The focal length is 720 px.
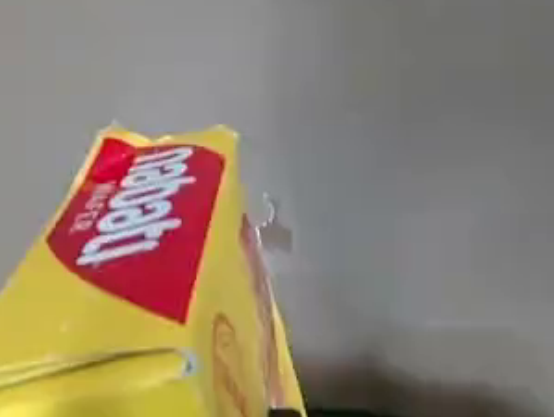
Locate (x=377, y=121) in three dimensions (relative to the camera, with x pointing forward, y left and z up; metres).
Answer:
(0.447, -0.061, 0.054)

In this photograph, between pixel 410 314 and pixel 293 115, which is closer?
pixel 293 115

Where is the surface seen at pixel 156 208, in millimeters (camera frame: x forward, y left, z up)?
(128, 22, 0)

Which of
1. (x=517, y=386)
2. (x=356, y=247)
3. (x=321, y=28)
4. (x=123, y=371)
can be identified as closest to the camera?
(x=123, y=371)

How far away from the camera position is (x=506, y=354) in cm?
56.1

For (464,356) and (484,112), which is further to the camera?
(464,356)

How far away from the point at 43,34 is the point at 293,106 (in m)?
0.155

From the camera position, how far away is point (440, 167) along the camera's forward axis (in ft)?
1.530

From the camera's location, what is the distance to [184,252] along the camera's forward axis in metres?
0.110

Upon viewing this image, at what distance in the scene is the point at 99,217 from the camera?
128 millimetres

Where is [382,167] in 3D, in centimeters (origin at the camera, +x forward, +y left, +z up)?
(46.6, -6.7, 2.7)

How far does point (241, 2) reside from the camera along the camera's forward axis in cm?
40.3

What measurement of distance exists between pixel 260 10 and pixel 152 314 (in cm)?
33.7

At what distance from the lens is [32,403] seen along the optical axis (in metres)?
0.083

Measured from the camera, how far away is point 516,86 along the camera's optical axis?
17.06 inches

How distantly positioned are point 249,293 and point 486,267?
1.333ft

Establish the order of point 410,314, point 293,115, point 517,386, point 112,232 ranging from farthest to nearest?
1. point 517,386
2. point 410,314
3. point 293,115
4. point 112,232

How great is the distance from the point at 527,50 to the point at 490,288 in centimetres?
18.0

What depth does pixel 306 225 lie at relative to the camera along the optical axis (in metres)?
0.491

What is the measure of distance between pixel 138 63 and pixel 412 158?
7.15 inches

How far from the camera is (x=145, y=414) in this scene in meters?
0.086

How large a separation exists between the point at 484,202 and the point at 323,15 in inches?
6.68
